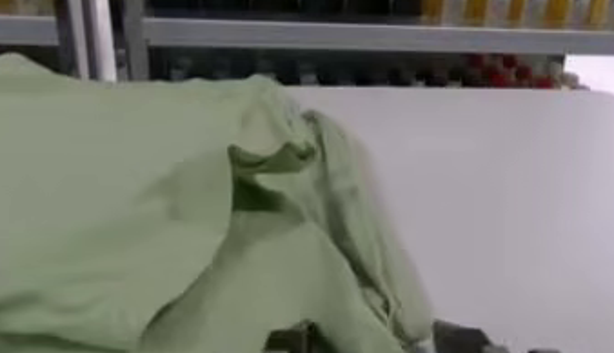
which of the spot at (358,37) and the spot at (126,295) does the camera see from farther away The spot at (358,37)
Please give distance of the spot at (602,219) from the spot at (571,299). About 3.4 in
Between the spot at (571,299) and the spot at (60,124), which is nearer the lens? The spot at (571,299)
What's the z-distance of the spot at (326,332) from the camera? About 9.7 in
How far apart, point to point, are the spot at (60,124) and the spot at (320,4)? About 24.4 in
